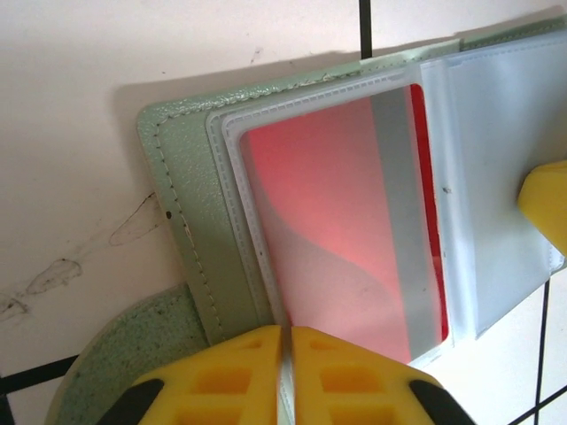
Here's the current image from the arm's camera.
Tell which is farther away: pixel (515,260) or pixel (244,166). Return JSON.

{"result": "pixel (515,260)"}

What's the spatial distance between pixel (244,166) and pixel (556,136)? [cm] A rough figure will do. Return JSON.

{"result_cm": 13}

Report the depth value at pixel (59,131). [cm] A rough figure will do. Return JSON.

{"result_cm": 7}

